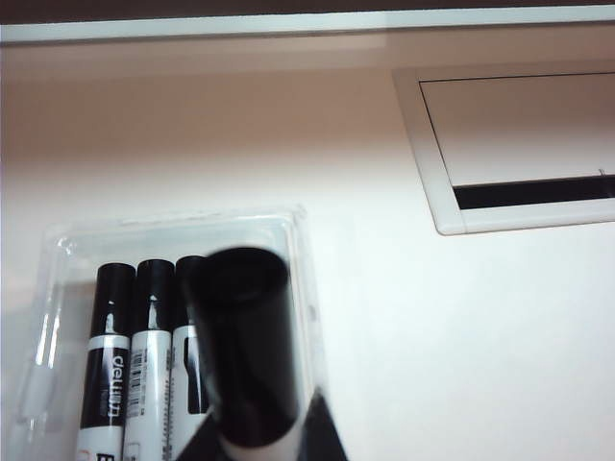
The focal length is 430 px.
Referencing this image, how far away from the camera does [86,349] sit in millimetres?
170

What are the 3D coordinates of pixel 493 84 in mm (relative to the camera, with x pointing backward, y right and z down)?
(-273, 110, -92)

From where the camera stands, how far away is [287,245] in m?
0.21

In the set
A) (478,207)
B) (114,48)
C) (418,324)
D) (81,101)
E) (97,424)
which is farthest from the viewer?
(114,48)

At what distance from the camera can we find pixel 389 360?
0.19 m

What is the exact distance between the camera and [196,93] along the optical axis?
258mm

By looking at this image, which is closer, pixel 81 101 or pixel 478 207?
pixel 478 207

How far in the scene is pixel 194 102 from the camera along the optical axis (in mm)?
255

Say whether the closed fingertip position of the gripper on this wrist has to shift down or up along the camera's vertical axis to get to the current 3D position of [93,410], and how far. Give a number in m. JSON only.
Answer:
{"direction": "down", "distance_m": 0.026}

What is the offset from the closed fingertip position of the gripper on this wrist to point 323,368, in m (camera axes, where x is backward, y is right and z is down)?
(-0.089, 0.012, 0.020)

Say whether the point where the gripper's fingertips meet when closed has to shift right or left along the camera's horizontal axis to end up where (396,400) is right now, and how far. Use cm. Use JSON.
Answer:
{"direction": "right", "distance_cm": 4.2}

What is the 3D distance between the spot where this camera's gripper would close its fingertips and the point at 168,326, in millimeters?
94

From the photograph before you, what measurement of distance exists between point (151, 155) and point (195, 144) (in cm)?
2.4

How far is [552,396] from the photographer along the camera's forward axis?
0.18 metres

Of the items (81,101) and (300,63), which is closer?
(81,101)

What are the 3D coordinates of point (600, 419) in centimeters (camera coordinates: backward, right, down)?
(-17.9, 11.7, 7.7)

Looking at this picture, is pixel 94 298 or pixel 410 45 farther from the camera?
pixel 410 45

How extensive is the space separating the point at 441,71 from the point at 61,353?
254 millimetres

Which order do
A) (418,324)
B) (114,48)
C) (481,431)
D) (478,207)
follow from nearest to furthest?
(481,431), (418,324), (478,207), (114,48)

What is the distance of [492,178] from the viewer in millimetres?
237

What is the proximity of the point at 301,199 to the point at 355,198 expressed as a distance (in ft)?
0.09

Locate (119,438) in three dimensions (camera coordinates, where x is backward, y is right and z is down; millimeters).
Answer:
(-154, -69, 73)

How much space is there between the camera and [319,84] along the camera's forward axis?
266 mm

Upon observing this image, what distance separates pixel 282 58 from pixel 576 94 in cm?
18.4

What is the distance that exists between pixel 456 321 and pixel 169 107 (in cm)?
19.3

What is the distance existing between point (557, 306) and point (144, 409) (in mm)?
181

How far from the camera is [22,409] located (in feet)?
0.52
